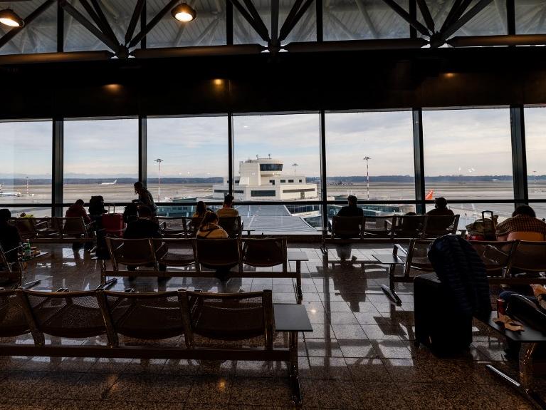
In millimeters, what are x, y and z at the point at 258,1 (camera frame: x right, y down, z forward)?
(-400, -5270, 7836)

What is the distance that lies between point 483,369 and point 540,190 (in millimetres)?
14018

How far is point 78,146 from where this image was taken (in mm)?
8722

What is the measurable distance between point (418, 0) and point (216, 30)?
481 centimetres

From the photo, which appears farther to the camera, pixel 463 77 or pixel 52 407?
pixel 463 77

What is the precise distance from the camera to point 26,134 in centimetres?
873

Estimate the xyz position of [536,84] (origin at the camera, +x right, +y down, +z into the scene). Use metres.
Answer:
(7.11, -3.27, 8.85)

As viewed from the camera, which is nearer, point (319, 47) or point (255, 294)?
point (255, 294)

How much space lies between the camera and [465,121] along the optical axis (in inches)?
376

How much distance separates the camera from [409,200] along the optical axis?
335 inches

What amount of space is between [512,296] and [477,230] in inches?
124

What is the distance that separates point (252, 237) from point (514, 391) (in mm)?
2976

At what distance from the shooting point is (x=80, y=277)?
4.77 m

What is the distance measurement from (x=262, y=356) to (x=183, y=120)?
317 inches

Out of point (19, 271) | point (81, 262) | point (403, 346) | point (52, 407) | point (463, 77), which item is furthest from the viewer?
point (463, 77)

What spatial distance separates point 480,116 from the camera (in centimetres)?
912

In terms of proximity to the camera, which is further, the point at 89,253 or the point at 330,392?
the point at 89,253

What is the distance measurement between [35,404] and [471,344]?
3541mm

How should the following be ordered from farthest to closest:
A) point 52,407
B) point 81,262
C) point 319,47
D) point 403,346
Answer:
point 319,47 → point 81,262 → point 403,346 → point 52,407

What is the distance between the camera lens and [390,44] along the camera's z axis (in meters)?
7.19

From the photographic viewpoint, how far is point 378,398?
2109 mm

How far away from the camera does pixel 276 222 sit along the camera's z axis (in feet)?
27.5

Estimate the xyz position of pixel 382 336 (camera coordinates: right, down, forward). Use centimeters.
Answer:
(104, 127, 300)
